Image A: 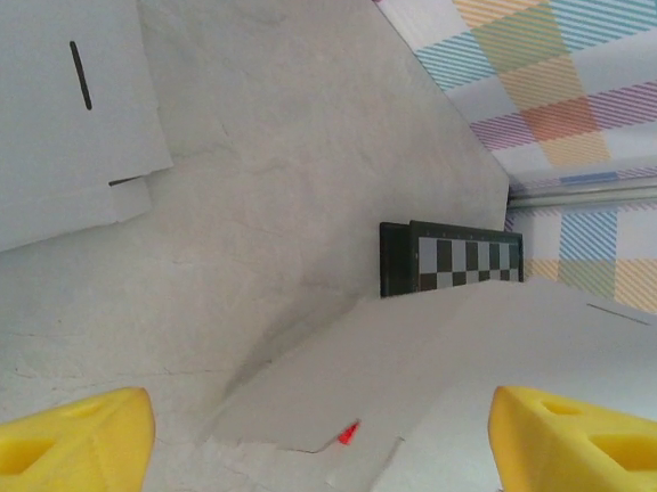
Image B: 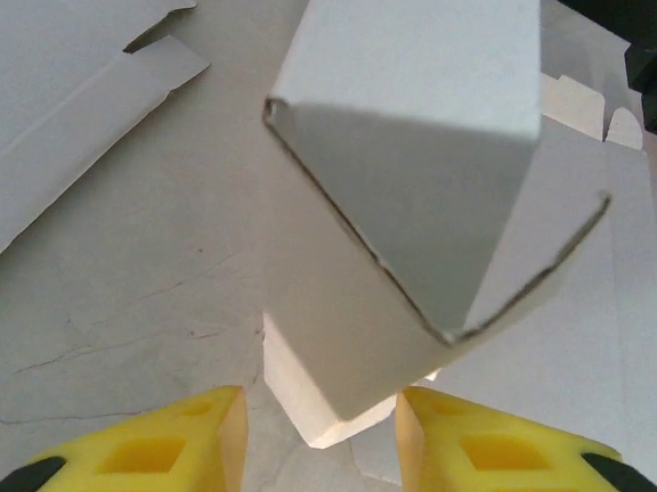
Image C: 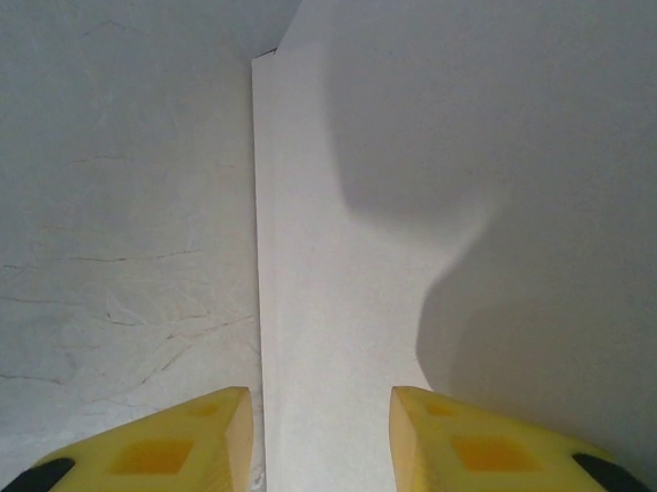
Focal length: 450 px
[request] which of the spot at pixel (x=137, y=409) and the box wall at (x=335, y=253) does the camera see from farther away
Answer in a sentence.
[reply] The more distant is the spot at pixel (x=137, y=409).
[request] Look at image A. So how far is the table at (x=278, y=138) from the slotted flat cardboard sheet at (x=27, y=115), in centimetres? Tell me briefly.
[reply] Just about 20.7 cm.
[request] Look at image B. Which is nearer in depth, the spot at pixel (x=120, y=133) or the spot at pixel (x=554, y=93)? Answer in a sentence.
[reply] The spot at pixel (x=120, y=133) is closer to the camera.
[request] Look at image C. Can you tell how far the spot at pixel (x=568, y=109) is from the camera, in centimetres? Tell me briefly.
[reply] Maybe 6.9 cm.
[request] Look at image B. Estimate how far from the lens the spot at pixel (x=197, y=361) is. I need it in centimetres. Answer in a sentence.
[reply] It's 16.6 cm away.
